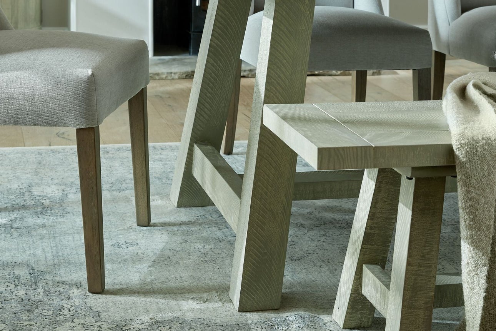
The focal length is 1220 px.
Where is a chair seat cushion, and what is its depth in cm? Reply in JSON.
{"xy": [353, 40], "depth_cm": 348.6}
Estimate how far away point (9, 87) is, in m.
2.75
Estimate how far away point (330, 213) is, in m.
3.41
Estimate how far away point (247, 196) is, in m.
2.79
